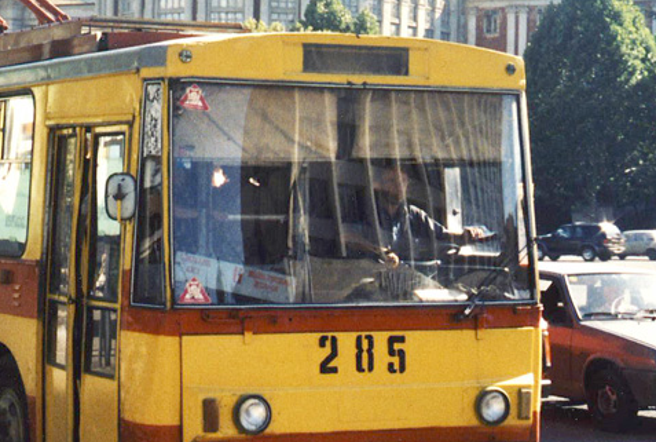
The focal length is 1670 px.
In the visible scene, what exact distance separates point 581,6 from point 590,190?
844 cm

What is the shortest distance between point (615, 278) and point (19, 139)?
7.60 metres

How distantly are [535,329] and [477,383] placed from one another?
17.9 inches

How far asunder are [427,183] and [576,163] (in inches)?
2709

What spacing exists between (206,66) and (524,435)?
249cm

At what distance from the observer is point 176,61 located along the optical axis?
8066 mm

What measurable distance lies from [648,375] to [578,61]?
62861 mm

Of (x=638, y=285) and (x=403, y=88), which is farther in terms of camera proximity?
(x=638, y=285)

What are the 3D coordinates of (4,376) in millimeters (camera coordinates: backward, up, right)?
(-9784, -919, -1908)

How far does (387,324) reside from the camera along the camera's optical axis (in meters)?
8.25

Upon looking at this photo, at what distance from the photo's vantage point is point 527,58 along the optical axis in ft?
258

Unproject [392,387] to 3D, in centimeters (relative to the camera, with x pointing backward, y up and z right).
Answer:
(-830, -82, 32)

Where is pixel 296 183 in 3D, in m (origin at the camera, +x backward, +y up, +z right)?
(-8.08, 0.18, -0.15)

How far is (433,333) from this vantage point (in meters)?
8.38

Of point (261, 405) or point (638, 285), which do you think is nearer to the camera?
point (261, 405)

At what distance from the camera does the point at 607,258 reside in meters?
67.2

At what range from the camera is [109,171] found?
28.1 ft

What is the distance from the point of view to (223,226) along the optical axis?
794 cm

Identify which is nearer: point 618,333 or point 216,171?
point 216,171

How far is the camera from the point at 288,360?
8022 millimetres

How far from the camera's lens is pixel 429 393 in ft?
27.6
